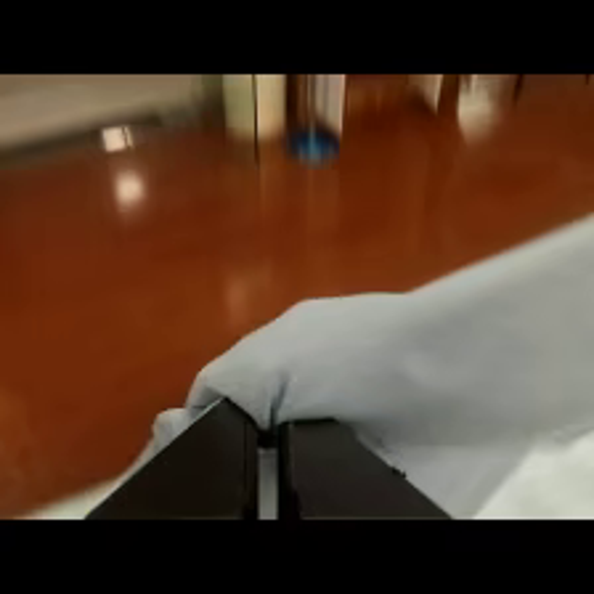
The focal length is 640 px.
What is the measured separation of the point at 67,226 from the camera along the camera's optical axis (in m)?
1.156

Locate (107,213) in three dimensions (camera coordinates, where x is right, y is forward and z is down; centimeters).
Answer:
(-31.7, 119.3, -17.6)

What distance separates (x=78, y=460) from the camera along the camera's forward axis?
778 mm

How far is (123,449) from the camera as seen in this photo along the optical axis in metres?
0.786

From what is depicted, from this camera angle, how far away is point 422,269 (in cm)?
105.9

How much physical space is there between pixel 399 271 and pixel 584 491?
447 mm

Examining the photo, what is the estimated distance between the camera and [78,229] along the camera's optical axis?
1.151 metres

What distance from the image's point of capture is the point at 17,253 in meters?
1.091

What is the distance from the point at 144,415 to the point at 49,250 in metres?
0.426

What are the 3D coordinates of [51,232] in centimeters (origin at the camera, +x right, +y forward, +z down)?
(-40.3, 114.1, -13.5)

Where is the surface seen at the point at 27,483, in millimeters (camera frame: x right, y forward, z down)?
(-295, 754, 210)

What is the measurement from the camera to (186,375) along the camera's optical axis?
87.2cm

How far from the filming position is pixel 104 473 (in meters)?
0.767

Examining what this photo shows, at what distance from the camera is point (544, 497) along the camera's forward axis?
728 mm
